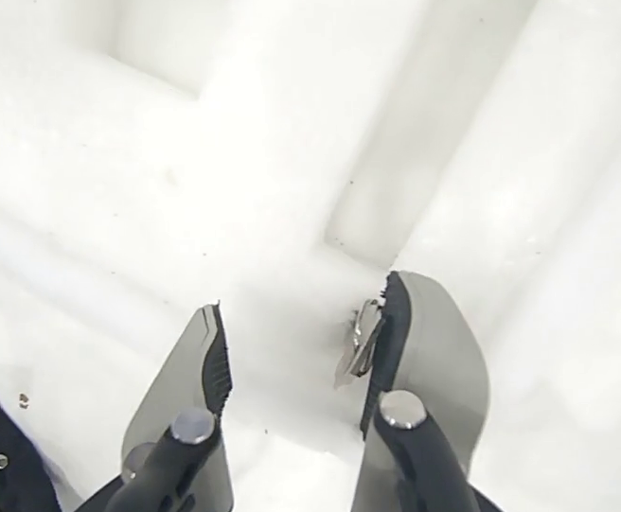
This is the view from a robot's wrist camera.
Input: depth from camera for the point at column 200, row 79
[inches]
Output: 6.4 in.
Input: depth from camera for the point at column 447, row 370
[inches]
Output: 3.7 in.
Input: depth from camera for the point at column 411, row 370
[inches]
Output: 3.7 in.
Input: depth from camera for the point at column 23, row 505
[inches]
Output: 8.4 in.
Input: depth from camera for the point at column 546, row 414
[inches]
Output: 6.4 in.
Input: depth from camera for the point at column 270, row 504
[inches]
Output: 7.9 in.
